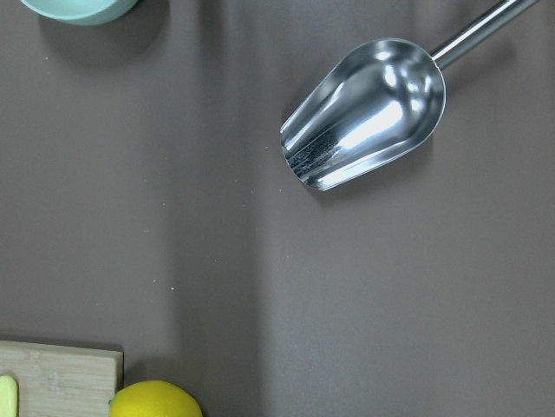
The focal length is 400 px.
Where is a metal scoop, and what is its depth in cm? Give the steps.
Position in the image: (368, 114)
Endpoints: (371, 42), (442, 114)
Apparent size = √((442 − 371)² + (114 − 42)²) = 101 px
Physical size ≈ 8.4 cm
Depth = focal length × physical size ÷ apparent size = 400 × 8.4 ÷ 101 = 33.3 cm
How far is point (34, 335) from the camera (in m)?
0.409
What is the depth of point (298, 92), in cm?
37.9
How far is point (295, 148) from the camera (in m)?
0.364
